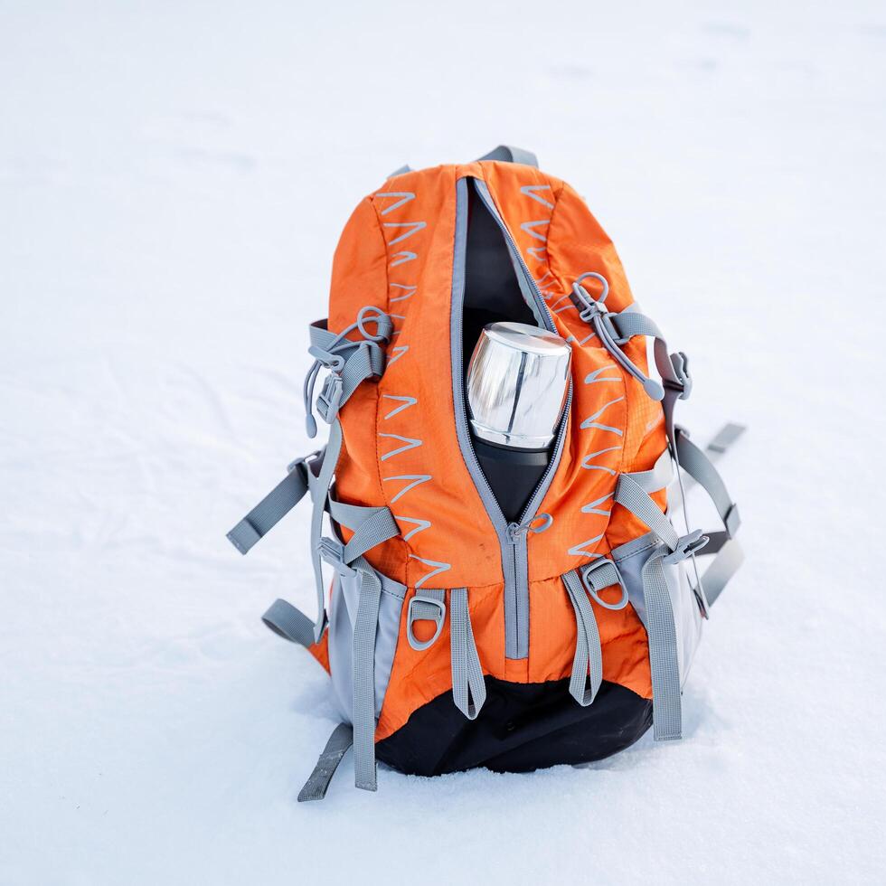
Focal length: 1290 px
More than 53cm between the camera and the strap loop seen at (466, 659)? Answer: yes
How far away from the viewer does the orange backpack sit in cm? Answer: about 87.0cm
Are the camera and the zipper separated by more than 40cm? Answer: yes
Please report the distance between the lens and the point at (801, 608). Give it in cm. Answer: about 107.5cm
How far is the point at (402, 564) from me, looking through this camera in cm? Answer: about 89.7cm
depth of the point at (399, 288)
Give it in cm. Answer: about 90.8cm
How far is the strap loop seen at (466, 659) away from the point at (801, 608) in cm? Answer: about 33.5cm
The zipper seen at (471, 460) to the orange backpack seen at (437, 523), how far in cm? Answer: about 5.1cm
